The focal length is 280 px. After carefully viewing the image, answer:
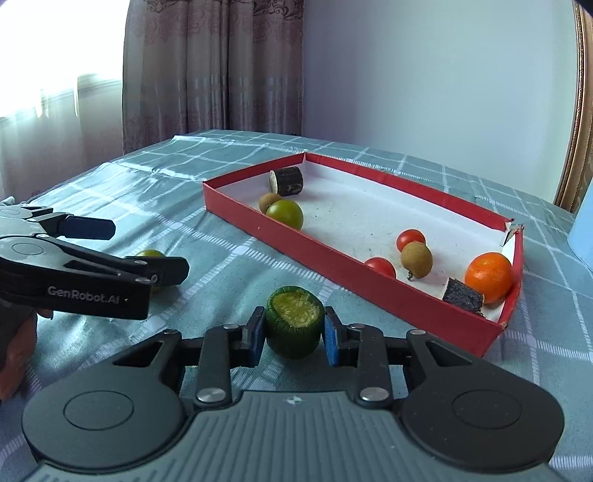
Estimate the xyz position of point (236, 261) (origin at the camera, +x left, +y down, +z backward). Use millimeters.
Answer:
(50, 13, -237)

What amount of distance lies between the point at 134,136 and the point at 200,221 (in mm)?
756

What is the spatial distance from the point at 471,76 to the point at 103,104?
1.351m

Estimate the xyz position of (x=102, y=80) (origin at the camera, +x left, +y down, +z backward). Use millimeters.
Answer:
(694, -605, -687)

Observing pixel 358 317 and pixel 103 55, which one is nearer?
pixel 358 317

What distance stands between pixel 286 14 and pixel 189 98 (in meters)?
0.688

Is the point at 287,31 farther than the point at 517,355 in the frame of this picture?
Yes

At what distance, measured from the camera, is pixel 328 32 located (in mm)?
1006

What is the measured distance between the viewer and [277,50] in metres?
1.056

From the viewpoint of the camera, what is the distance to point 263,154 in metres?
0.511

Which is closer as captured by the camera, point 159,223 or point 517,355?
point 517,355

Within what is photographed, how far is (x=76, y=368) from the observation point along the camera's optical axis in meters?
0.124

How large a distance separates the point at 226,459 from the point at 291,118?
1465 mm

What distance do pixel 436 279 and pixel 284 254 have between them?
0.452ft

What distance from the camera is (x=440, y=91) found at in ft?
2.749

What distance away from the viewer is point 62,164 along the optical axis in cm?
68.8

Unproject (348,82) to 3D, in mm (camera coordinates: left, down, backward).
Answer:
(-248, -746, -1083)

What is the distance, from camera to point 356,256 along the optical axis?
9.65 inches

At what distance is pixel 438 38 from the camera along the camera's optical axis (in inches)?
28.65

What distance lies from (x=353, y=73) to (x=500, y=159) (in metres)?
0.724

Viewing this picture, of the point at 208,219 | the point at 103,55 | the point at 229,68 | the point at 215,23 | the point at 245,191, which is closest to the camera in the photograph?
the point at 208,219

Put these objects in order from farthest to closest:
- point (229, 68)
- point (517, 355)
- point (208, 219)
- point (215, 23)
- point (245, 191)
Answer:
1. point (229, 68)
2. point (215, 23)
3. point (245, 191)
4. point (208, 219)
5. point (517, 355)

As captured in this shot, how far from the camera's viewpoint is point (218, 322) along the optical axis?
7.09 inches
